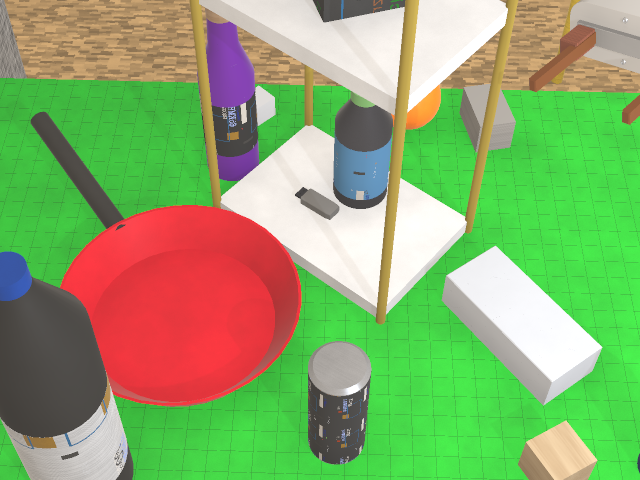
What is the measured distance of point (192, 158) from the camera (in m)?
1.159

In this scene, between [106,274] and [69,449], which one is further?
[106,274]

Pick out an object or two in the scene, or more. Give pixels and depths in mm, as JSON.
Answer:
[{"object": "box", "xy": [520, 324], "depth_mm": 965}, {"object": "pan", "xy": [178, 293], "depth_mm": 1034}]

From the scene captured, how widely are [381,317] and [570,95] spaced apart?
0.419m

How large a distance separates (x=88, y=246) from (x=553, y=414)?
49.1 centimetres

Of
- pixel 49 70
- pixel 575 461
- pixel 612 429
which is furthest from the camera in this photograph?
pixel 49 70

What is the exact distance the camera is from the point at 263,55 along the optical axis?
97.42 inches

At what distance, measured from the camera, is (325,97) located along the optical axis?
48.22 inches

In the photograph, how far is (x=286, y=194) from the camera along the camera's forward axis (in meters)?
1.102

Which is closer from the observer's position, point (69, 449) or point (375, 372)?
point (69, 449)

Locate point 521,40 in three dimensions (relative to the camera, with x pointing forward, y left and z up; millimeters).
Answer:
(2518, -507, 502)

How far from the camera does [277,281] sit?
102.5 cm

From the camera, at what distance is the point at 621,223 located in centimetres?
110.4

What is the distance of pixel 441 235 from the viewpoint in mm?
1068

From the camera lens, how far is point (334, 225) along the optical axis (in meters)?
1.075

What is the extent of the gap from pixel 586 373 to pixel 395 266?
0.218 m

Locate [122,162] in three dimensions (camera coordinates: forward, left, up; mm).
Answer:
(1154, 228, 89)

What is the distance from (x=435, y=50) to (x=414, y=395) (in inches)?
13.33
